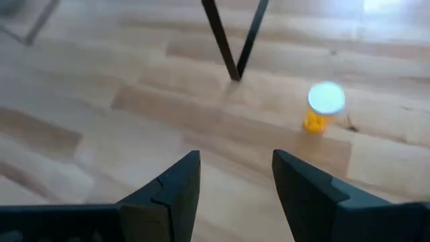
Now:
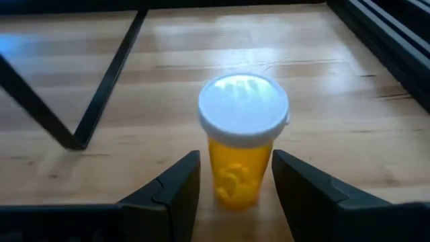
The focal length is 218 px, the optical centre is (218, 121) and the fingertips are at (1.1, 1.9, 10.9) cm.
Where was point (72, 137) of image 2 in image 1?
[235, 69]
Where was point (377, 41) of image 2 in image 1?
out of view
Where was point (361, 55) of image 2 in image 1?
out of view
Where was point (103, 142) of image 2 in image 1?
[249, 80]
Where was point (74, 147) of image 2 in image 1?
[235, 78]
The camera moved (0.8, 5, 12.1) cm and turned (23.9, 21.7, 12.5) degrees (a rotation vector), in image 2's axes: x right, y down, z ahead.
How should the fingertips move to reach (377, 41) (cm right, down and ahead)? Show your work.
Same point in image 1: out of view, so can't triangulate
Depth by eye ≈ 18.5 cm
Right of the camera ≈ 13.7 cm
Down from the camera ≈ -6.9 cm
From the fingertips = (right, down, depth) − fingertips = (13.7, -6.9, 18.5) − (1.1, 1.9, 10.9) = (12.6, -8.8, 7.6) cm
Would closing now pinch that exact spot? no
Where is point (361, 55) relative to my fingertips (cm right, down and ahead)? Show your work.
Same point in image 1: out of view, so can't triangulate
Depth by eye ≈ 18.4 cm
Right of the camera = (x − centre x) × depth / focal length = (361 − 218) × 18.4 / 218 = 12.1 cm
Down from the camera = (y − centre y) × depth / focal length = (55 − 121) × 18.4 / 218 = -5.6 cm
From the fingertips = (right, down, depth) − fingertips = (12.1, -5.6, 18.4) − (1.1, 1.9, 10.9) = (11.0, -7.5, 7.5) cm
Would closing now pinch that exact spot? no
